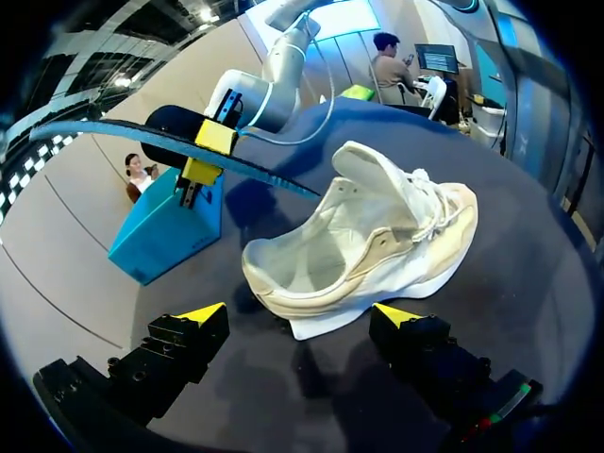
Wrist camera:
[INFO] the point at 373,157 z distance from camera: 11.0 cm
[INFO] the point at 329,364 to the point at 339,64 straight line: 234.7 cm
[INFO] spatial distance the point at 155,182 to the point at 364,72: 221.8 cm
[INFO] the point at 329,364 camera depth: 18.0 cm
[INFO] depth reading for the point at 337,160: 15.0 cm
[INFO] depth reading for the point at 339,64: 151.9 cm
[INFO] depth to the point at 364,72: 157.3 cm
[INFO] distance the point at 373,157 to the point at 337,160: 4.4 cm
